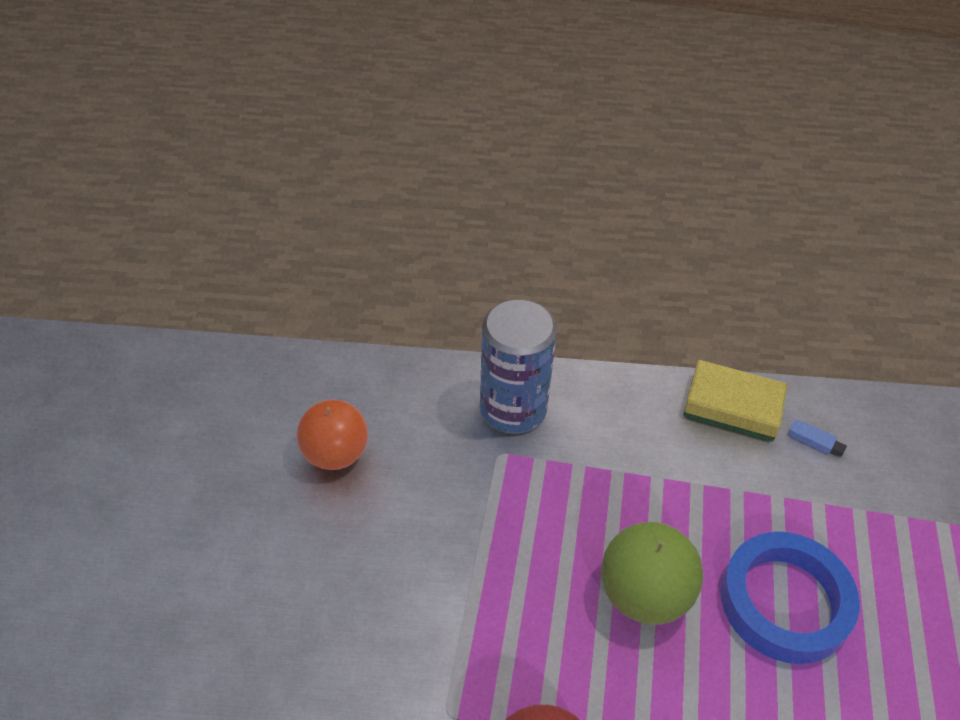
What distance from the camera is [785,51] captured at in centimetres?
289.7

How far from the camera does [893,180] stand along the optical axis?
8.150 ft

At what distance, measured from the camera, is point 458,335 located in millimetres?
2086

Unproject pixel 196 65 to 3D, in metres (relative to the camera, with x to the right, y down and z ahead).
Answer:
(-0.853, -0.886, 2.779)

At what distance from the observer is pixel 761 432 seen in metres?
0.878

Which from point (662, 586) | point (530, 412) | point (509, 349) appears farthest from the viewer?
point (530, 412)

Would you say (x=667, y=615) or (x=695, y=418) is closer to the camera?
(x=667, y=615)

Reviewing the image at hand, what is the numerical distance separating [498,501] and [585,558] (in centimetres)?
9.3

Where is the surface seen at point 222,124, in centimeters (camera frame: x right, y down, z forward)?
(-72.1, -66.0, 258.8)

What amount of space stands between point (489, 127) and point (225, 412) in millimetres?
1871

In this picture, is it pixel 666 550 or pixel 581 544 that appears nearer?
pixel 666 550

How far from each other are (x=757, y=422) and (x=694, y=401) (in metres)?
0.061

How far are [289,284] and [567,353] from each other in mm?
677

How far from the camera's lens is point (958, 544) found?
813 mm

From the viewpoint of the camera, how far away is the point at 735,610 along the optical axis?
29.30 inches

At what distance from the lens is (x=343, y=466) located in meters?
0.832

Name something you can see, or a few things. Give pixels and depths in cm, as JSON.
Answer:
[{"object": "sponge", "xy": [736, 400], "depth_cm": 88.3}, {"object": "plug", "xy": [816, 438], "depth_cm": 87.5}]

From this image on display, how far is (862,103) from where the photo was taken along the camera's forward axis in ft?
8.920
